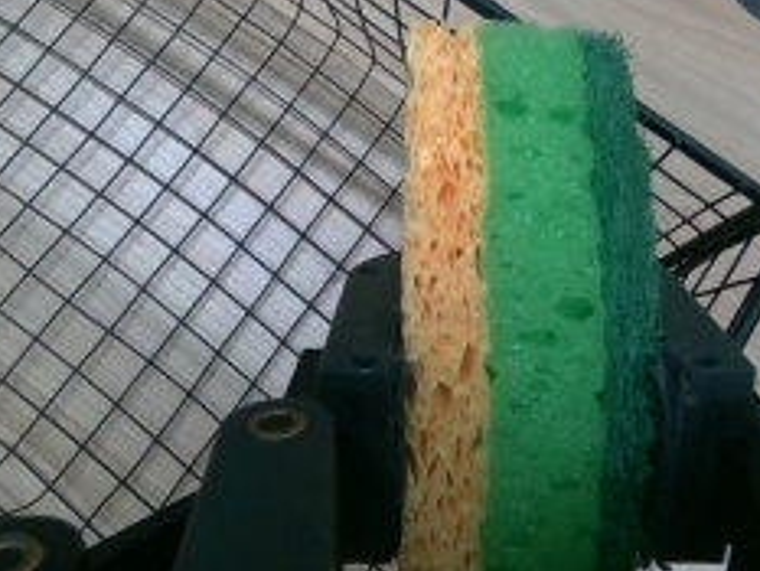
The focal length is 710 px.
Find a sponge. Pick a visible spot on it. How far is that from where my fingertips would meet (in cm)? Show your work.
Where the fingertips would meet: at (501, 305), depth ≈ 11.2 cm
Sponge: at (530, 347), depth ≈ 7.3 cm
Ahead = object depth − fingertip depth = 7.3 − 11.2 = -3.9 cm
Right of the fingertips ≈ 0.0 cm
Down from the fingertips ≈ 0.2 cm
Distance = √(ahead² + right² + down²) = √((-3.9)² + 0.0² + 0.2²) = 3.9 cm
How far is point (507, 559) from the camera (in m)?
0.072
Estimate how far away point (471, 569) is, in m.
0.073
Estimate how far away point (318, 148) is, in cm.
19.9
